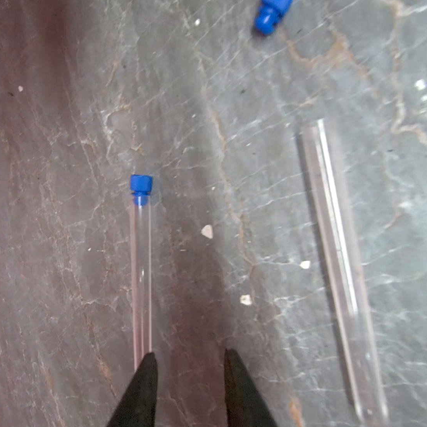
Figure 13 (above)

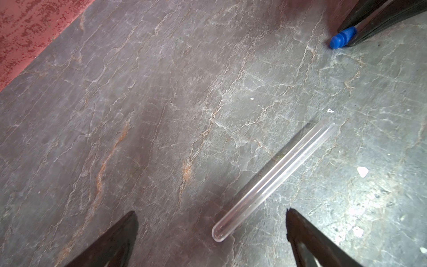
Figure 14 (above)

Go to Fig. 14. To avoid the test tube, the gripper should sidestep left.
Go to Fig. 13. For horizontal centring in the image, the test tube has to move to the left.
